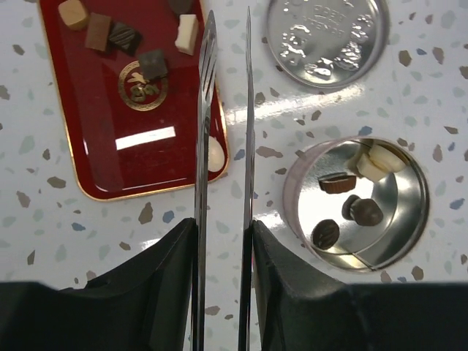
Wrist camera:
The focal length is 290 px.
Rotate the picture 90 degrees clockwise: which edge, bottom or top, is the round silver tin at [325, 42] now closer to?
bottom

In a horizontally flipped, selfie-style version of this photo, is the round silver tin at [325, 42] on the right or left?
left

